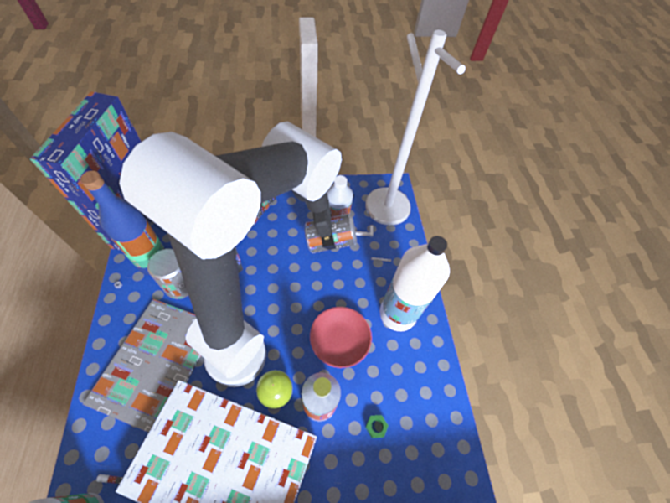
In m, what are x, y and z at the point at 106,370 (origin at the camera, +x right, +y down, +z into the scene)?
(-0.469, 0.245, 0.735)

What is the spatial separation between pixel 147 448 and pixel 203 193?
54.6cm

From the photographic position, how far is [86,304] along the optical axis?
1.35 meters

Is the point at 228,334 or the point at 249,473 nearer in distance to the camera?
the point at 228,334

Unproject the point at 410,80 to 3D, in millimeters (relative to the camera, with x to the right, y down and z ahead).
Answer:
(536, -1204, 2531)

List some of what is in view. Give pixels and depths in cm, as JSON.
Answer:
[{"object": "bottle", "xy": [415, 283], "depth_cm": 63.2}, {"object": "bowl", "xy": [341, 337], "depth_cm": 81.0}, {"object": "can", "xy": [167, 273], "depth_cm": 74.8}]

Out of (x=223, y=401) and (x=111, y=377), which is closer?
(x=223, y=401)

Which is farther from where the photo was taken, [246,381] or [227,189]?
[246,381]

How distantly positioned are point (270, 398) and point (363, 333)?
0.798 feet

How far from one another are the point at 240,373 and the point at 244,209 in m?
0.46

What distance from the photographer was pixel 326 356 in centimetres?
77.7

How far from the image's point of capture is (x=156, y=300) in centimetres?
82.0

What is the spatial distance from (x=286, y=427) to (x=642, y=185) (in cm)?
253.0

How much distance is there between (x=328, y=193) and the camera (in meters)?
0.87

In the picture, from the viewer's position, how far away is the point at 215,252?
0.38 meters

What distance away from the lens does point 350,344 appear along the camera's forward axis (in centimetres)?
80.2

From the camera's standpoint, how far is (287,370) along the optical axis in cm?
76.9

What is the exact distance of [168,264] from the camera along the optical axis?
0.76 m
